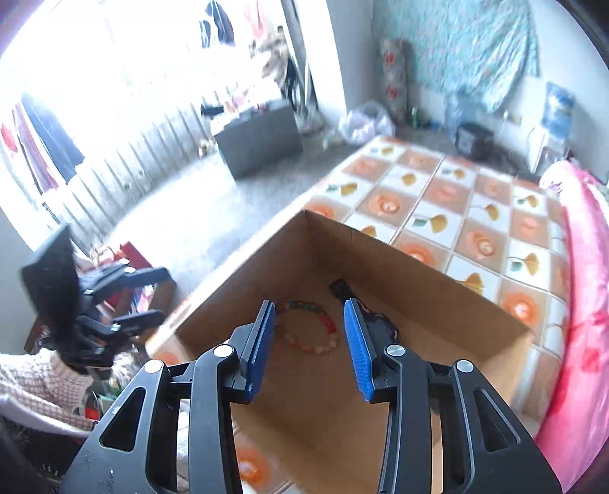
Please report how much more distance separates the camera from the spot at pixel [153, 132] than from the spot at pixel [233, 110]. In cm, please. 31 centimeters.
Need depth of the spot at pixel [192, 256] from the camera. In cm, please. 117 centimeters.
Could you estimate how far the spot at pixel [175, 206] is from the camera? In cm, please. 163 centimeters.
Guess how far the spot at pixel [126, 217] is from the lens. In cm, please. 185 centimeters.
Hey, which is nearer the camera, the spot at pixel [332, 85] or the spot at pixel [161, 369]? The spot at pixel [161, 369].
